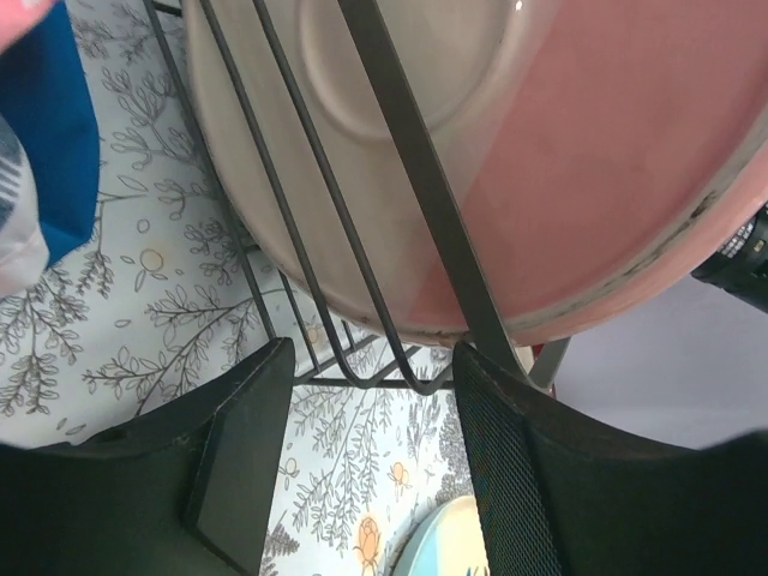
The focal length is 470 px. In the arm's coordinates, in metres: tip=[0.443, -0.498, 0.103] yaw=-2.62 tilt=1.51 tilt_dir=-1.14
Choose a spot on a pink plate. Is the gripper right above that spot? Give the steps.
Pink plate: at (604, 159)
Going straight down, the gripper lands at: (370, 349)
Error right in the image ≈ -0.013 m, ignoring height (the point only appears right of the landing spot because of the viewpoint)
Error up in the image ≈ 0.024 m
Image right, in the arm's axes = (cos(yaw), sin(yaw)) = (cos(-2.62), sin(-2.62)) = (-0.867, -0.498)
Image up, in the arm's axes = (-sin(yaw), cos(yaw)) = (0.498, -0.867)
Move = error right × image right + error up × image up = -0.013 × (-0.867, -0.498) + 0.024 × (0.498, -0.867) = (0.023, -0.014) m
Goal = tip + move = (0.443, -0.498) + (0.023, -0.014) = (0.466, -0.512) m
Length of the move = √(0.023² + (-0.014)²) = 0.027 m
Lined up (within 0.02 m)? 0.027 ≥ 0.02, so no
